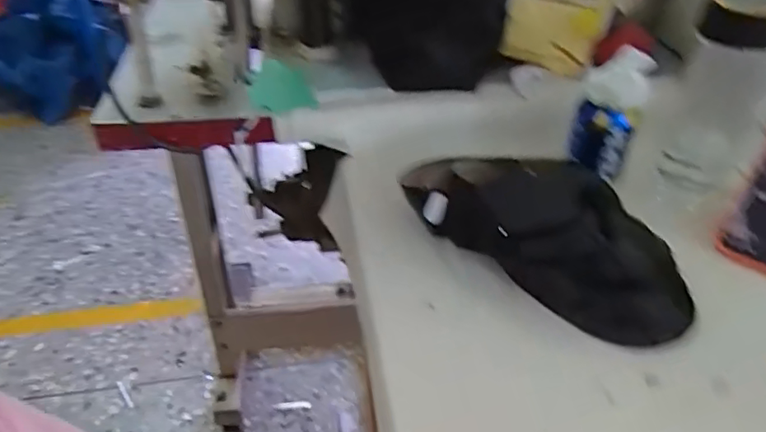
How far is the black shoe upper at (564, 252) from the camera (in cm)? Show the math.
Edges: (427, 162), (685, 331)
Real size ≈ 28.7 cm
Size in pixels = √((685 - 427)² + (331 - 162)²) = 308 px
Focal length ≈ 590 px
Distance = focal length · real size / size in pixels = 590 · 28.7 / 308 = 55.0 cm
